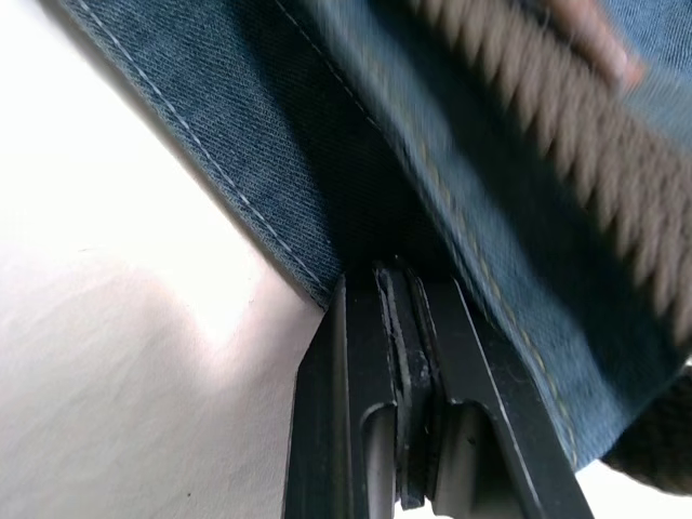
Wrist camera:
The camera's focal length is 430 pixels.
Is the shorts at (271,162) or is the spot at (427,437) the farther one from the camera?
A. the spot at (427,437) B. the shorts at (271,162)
B
